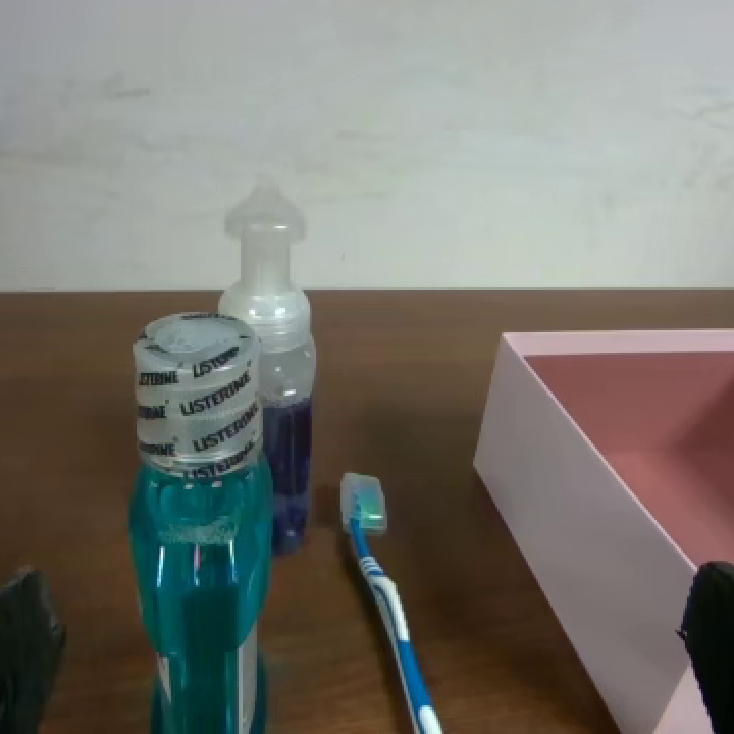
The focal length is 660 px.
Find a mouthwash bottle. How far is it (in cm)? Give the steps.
Pixel: (202, 496)
Endpoints: (129, 523), (270, 523)
Size in pixels = 270 - 129 = 141 px
Real size ≈ 3.6 cm
Distance from the camera = focal length · real size / size in pixels = 660 · 3.6 / 141 = 16.9 cm
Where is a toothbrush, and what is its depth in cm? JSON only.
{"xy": [361, 488], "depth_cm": 36.7}
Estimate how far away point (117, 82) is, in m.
0.513
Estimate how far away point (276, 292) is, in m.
0.297
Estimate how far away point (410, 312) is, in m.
0.613
